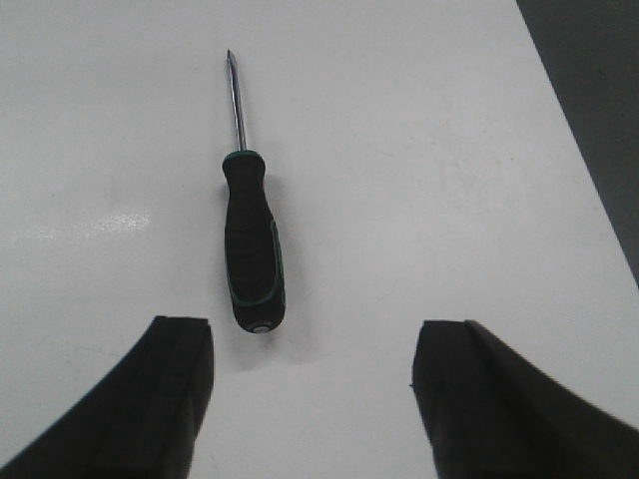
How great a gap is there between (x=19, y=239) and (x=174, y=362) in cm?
25.0

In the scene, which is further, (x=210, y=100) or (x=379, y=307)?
(x=210, y=100)

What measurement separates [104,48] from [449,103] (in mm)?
247

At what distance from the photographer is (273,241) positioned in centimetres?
25.1

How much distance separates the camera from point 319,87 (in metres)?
0.33

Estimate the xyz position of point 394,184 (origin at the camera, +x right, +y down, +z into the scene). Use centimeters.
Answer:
(4.5, -2.3, 29.6)

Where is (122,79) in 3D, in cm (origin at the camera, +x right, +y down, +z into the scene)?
(-13.6, -10.0, 34.6)

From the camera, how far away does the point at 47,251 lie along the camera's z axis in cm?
28.9

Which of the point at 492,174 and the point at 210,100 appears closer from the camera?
the point at 492,174

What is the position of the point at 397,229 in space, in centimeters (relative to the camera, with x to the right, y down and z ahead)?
(4.5, 0.3, 28.2)

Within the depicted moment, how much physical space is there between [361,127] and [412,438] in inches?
7.19

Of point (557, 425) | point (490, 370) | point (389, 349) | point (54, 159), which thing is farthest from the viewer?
point (54, 159)

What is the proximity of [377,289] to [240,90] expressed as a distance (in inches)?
6.56

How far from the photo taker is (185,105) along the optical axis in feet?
1.09

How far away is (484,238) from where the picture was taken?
27.7 cm

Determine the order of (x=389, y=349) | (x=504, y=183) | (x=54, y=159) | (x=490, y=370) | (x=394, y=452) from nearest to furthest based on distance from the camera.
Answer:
1. (x=490, y=370)
2. (x=394, y=452)
3. (x=389, y=349)
4. (x=504, y=183)
5. (x=54, y=159)

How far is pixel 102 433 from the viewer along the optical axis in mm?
74

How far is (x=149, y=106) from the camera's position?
0.33m

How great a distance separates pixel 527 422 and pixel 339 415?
0.17m

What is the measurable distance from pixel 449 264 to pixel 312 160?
0.10 meters

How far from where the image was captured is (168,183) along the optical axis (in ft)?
1.00

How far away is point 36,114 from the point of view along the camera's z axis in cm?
33.6

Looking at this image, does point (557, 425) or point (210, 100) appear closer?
point (557, 425)
